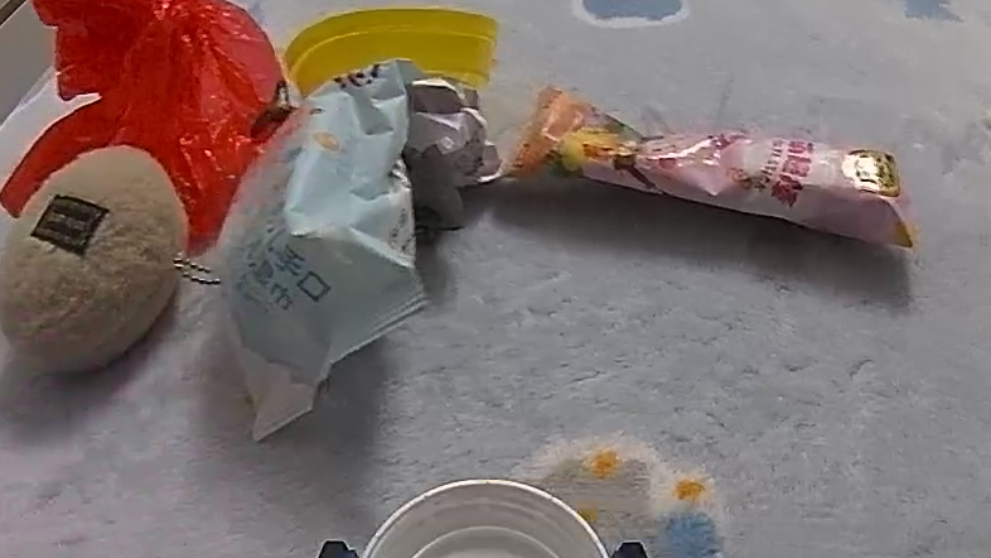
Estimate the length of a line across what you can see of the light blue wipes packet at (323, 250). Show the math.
True span ≈ 5.3 cm
Edges: (214, 255), (415, 246)
Span in the image = √((415 - 214)² + (255 - 246)²) = 201 px
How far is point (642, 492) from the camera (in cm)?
17.8
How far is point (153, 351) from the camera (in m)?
0.230
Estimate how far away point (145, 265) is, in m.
0.215
